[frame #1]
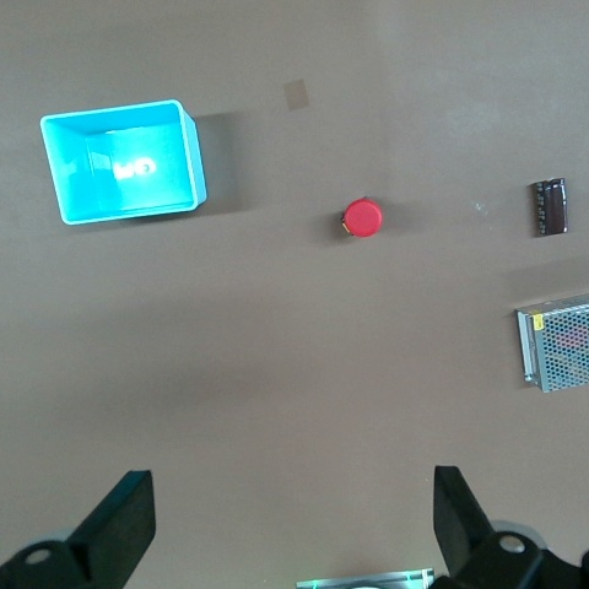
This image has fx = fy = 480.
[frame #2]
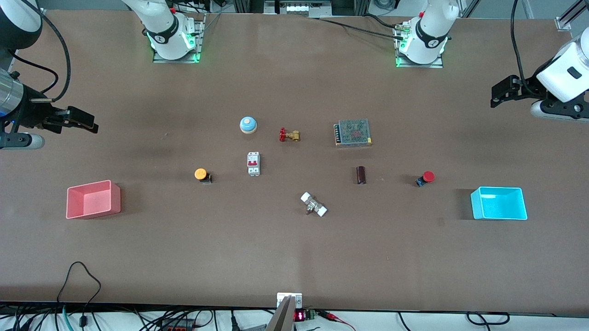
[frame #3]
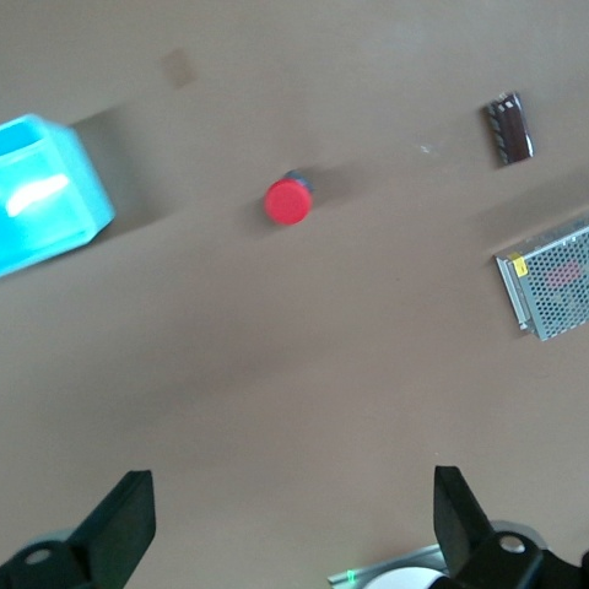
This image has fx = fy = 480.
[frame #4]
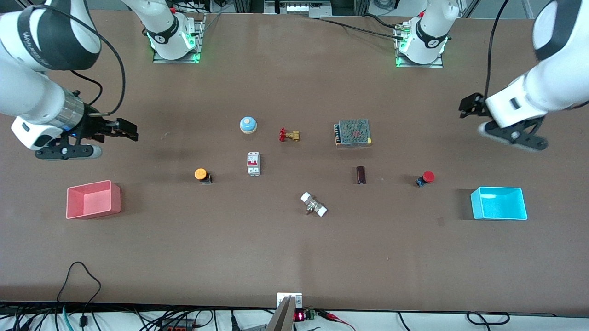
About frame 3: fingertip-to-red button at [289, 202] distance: 29 cm
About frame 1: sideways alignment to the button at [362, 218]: 5 cm right
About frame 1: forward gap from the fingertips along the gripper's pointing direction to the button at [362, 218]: 34 cm
